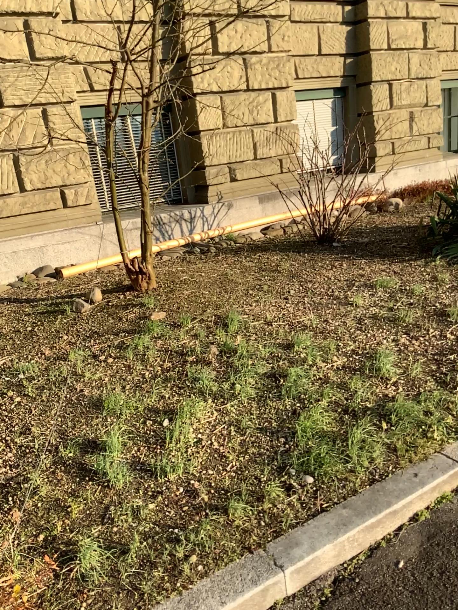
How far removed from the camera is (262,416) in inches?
106

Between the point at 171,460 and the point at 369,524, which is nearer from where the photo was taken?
the point at 369,524

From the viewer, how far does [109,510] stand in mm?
2082

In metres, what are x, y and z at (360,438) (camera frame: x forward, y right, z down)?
(2.40, 0.63, 0.67)

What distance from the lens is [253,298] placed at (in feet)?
14.6

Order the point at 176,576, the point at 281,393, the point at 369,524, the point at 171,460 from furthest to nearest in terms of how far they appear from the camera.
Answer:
1. the point at 281,393
2. the point at 171,460
3. the point at 369,524
4. the point at 176,576

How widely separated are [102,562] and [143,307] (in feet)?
8.90

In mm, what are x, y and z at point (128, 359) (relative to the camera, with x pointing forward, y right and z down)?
(3398, -667, 415)

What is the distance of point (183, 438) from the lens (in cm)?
254

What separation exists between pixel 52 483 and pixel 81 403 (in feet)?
2.29

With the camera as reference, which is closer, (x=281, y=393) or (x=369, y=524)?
(x=369, y=524)

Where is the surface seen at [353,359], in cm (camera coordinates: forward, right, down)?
(317, 79, 39)

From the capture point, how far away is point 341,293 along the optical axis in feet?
14.6

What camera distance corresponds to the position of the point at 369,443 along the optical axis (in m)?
2.36

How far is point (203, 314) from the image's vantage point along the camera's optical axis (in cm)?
410

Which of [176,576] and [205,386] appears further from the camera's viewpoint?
[205,386]

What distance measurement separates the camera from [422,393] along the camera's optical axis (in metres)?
2.73

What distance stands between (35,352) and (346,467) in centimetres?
247

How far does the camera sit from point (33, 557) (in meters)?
1.88

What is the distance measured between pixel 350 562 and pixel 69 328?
292cm

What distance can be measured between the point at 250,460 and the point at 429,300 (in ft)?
7.92

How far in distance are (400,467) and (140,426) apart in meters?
1.30

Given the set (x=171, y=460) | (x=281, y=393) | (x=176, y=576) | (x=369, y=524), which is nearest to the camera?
(x=176, y=576)
